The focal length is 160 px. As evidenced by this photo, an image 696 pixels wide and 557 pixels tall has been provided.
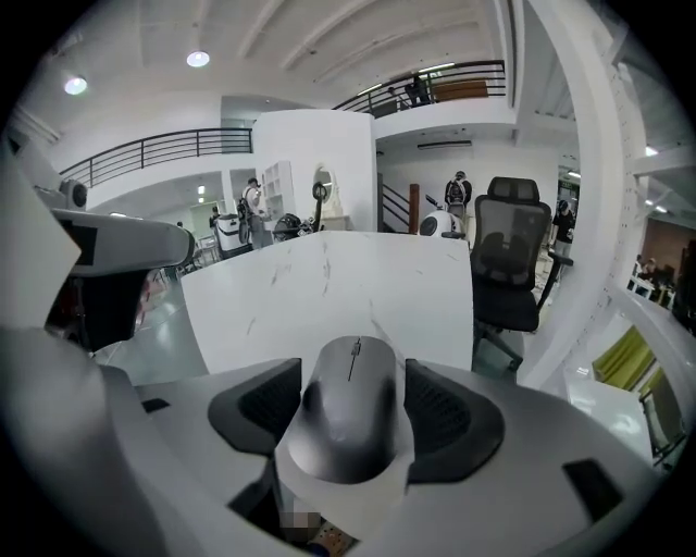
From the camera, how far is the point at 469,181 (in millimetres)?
2744

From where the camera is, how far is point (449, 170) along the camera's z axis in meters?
2.918

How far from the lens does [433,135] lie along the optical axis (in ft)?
8.223

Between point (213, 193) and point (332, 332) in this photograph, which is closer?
point (332, 332)

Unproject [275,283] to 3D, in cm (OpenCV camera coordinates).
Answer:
(-14.3, 0.5, 30.3)

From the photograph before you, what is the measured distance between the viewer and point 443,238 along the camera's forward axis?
54.4cm

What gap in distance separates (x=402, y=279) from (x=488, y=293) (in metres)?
0.905

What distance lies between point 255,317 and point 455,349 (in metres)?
0.241

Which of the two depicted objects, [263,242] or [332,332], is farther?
[263,242]

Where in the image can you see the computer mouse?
[351,419]

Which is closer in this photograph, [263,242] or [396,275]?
[396,275]

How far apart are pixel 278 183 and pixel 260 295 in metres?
3.290

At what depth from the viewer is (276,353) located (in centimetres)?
14.9

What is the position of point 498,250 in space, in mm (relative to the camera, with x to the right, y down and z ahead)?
(965, -193, 844)

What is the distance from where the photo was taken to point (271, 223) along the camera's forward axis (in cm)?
300.5

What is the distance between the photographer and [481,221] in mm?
908

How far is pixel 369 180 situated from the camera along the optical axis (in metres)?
1.807

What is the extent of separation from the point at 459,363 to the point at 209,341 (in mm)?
271
